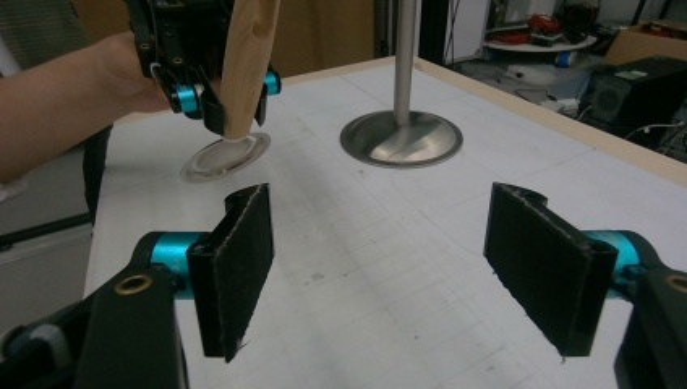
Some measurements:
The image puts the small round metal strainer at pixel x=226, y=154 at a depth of 411 mm.
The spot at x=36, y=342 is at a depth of 57 mm.
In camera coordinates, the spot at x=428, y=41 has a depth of 1446 mm.
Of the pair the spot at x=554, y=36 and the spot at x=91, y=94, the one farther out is the spot at x=554, y=36.
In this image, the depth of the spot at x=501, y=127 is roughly 441 mm.
